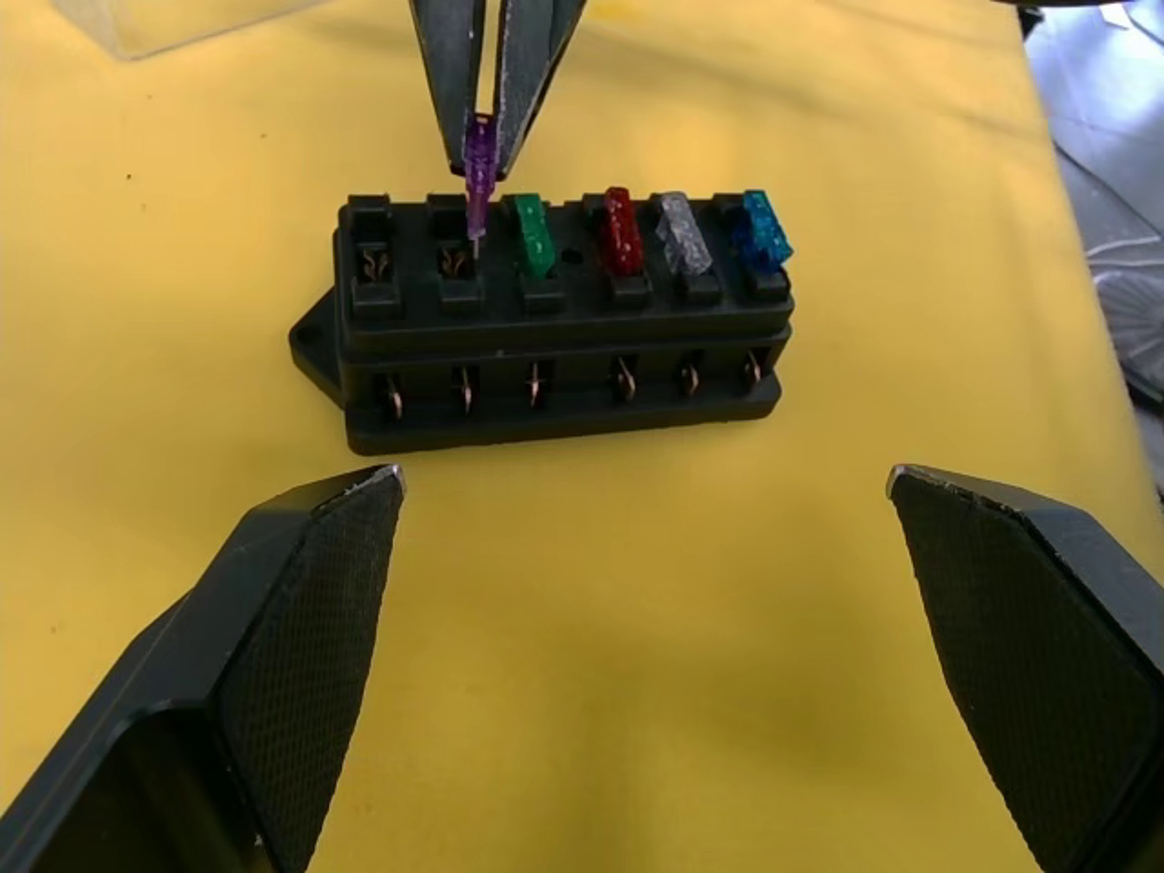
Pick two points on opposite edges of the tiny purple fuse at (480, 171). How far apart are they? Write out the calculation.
Physical span ≈ 2.3 cm
Edges: (480, 113), (480, 237)
Apparent span = 237 − 113 = 124 px
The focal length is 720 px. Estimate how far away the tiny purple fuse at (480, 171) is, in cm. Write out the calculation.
Depth = focal length × physical span ÷ apparent span = 720 × 2.3 ÷ 124 = 13.4 cm
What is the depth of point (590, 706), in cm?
12.4
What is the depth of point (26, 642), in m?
0.116
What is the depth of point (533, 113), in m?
0.129
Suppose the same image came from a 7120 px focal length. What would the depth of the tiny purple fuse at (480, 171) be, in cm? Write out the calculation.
Depth = focal length × physical span ÷ apparent span = 7120 × 2.3 ÷ 124 = 132.1 cm
